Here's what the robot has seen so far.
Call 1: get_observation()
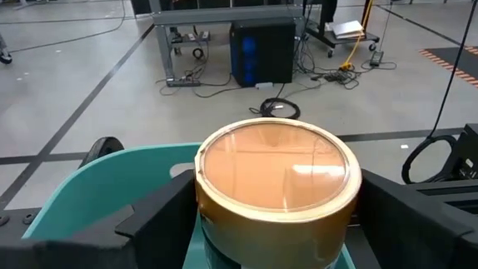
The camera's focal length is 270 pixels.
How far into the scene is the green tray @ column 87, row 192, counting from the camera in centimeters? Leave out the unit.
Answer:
15
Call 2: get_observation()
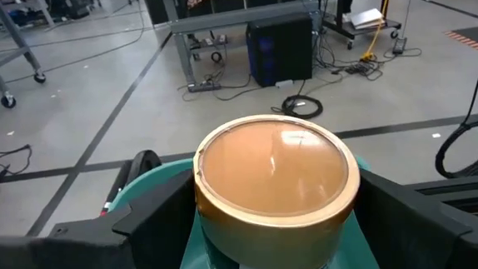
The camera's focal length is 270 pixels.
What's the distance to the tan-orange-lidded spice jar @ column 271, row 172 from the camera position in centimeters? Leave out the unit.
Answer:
10
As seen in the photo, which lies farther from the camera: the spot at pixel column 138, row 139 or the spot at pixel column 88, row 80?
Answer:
spot at pixel column 88, row 80
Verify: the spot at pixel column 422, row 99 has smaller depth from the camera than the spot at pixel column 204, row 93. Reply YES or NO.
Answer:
YES
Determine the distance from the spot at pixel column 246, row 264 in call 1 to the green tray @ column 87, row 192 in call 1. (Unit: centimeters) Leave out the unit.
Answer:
10
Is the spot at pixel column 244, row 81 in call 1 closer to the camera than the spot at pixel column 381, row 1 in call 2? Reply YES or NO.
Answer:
YES
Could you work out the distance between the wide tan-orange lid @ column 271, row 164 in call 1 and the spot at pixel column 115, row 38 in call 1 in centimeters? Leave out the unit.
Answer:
401
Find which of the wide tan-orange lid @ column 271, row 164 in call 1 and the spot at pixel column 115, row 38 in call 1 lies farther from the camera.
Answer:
spot at pixel column 115, row 38 in call 1
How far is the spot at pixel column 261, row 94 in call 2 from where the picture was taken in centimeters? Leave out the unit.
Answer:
217
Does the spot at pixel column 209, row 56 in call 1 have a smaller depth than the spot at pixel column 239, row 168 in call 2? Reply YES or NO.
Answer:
NO
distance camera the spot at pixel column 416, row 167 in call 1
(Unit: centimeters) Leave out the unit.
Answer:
139
